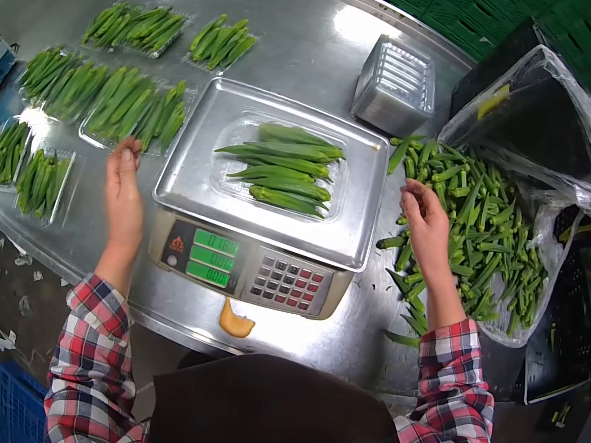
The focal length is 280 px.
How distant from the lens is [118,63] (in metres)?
0.496

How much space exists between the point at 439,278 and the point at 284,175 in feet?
0.842

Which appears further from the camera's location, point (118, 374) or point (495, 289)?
point (495, 289)

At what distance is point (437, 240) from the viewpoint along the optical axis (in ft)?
1.099

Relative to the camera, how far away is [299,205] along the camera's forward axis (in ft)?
1.265

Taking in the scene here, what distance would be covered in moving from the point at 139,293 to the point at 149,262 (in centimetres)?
6.1

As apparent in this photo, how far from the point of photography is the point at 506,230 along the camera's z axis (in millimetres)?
524

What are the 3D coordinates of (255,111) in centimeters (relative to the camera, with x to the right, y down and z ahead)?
(-6.3, -17.9, 42.2)

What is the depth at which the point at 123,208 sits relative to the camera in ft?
0.888

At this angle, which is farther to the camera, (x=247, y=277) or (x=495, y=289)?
(x=495, y=289)

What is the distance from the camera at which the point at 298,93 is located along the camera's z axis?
0.563 meters

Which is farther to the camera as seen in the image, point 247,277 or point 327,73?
point 327,73

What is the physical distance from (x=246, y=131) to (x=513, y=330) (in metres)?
0.853

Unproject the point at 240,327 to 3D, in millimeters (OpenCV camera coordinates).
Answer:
(-89, 177, 430)

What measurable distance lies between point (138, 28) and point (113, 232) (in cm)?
50.7

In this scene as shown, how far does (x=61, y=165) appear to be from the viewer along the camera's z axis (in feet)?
1.344

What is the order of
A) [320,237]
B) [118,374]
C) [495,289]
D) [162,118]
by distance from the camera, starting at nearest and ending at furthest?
[118,374] < [320,237] < [162,118] < [495,289]

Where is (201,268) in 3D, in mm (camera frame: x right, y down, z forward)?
(-152, 77, 431)

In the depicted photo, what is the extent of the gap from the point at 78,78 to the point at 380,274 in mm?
759

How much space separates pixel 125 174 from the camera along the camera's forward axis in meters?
0.274

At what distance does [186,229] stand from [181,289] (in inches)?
4.73

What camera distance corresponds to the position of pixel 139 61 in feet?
1.655

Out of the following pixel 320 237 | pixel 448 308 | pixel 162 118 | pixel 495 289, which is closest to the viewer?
pixel 448 308
